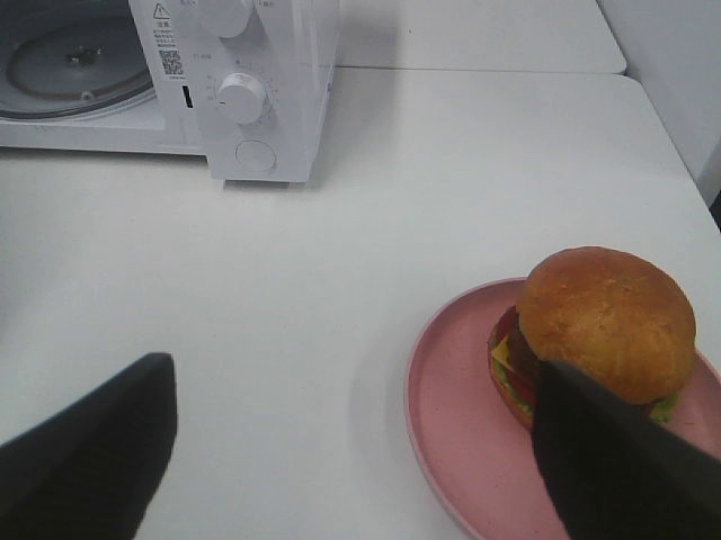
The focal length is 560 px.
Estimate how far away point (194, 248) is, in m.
0.478
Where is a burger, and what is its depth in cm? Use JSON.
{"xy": [603, 321], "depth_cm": 26.4}
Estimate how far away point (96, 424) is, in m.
0.085
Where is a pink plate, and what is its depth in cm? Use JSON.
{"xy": [451, 381], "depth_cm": 36.9}
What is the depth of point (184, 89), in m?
0.459
